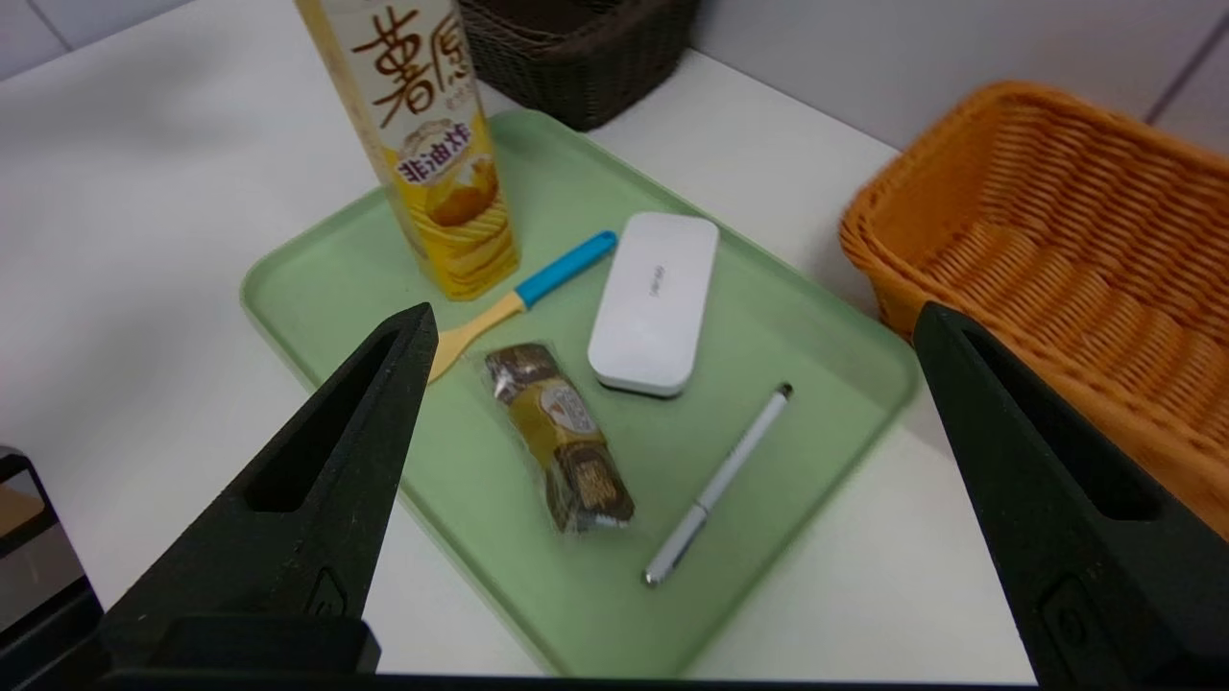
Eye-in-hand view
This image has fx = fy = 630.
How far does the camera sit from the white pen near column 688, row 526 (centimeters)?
Roughly 31.6 centimeters.
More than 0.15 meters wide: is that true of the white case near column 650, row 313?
no
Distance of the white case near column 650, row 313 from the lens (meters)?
Maybe 0.364 meters.
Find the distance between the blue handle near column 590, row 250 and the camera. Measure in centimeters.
It's roughly 41.0 centimeters from the lens.
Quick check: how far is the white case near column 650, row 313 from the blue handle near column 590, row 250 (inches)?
Estimated: 2.9 inches.
